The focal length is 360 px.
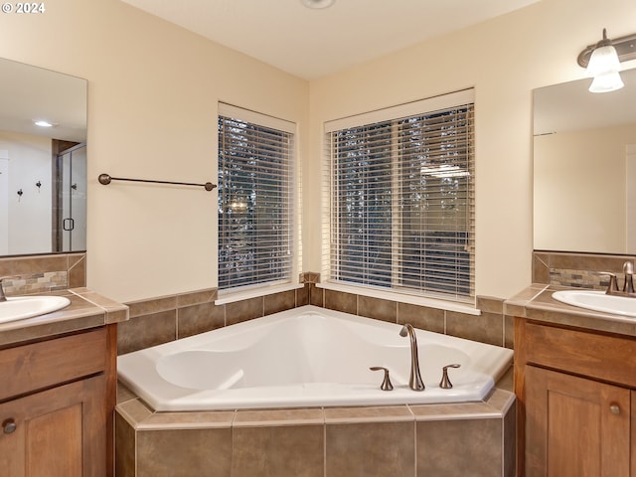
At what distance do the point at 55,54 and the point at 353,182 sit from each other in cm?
194

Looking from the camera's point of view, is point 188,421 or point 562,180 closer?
point 188,421

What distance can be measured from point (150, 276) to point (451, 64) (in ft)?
7.23

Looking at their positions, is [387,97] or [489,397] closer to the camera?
[489,397]

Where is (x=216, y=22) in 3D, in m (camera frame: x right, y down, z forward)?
(-0.59, -1.26, 2.09)

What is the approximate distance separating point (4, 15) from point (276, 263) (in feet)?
6.64

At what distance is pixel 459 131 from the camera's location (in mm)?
2236

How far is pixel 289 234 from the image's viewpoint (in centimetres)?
292

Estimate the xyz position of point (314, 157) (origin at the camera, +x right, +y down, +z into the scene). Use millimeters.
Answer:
(-29, -669, 2961)

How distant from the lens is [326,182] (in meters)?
2.94

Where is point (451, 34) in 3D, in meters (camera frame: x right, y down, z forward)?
(0.82, -1.25, 2.20)

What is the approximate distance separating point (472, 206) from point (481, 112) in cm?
55

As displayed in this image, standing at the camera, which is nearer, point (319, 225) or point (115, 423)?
point (115, 423)

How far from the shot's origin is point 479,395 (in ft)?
4.72

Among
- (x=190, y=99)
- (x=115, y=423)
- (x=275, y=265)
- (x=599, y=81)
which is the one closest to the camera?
(x=115, y=423)

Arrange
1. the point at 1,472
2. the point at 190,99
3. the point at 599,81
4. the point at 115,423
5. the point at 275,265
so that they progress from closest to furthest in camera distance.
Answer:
the point at 1,472
the point at 115,423
the point at 599,81
the point at 190,99
the point at 275,265

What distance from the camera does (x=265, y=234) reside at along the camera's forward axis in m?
2.76

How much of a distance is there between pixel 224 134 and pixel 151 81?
0.54 m

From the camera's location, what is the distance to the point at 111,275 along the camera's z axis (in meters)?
1.88

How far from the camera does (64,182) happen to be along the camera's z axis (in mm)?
1710

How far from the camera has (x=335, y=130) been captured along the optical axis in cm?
287

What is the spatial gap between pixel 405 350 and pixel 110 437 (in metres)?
1.56

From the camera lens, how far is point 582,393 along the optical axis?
4.52 ft
